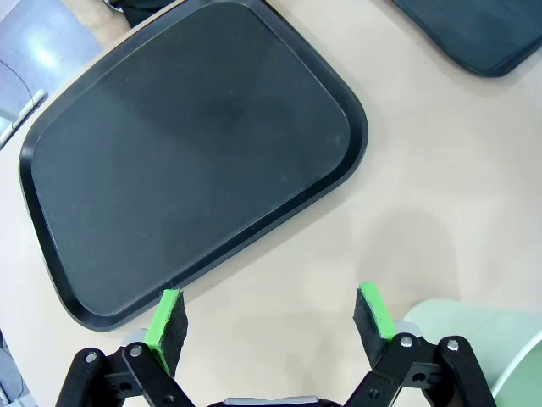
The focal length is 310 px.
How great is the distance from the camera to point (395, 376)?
0.075 metres

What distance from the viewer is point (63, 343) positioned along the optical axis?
0.849 feet

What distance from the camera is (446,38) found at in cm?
25.7

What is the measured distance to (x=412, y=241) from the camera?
240 millimetres

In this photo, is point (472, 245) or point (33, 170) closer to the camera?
point (472, 245)

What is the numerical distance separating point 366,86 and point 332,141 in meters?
0.067

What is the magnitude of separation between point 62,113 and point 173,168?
0.581 feet

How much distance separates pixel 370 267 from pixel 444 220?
0.261ft

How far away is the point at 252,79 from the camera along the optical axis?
0.271 metres

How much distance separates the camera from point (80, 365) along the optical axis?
3.04 inches

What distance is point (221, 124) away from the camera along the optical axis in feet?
0.878

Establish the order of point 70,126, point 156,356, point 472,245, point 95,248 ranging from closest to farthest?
point 156,356, point 472,245, point 95,248, point 70,126

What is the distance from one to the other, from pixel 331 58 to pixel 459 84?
13.6cm

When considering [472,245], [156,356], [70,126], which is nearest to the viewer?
[156,356]

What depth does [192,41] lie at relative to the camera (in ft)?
0.934

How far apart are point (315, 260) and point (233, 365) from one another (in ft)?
0.379

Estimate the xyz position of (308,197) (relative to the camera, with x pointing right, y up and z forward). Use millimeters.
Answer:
(31, 8, 244)

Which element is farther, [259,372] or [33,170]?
[33,170]

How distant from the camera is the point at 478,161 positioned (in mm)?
242

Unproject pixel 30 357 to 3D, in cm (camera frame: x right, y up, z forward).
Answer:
(-29.5, -18.3, 26.1)

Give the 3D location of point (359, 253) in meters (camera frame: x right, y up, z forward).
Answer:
(0.073, -0.037, 0.244)

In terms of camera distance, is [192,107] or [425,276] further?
[192,107]

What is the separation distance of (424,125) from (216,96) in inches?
7.72
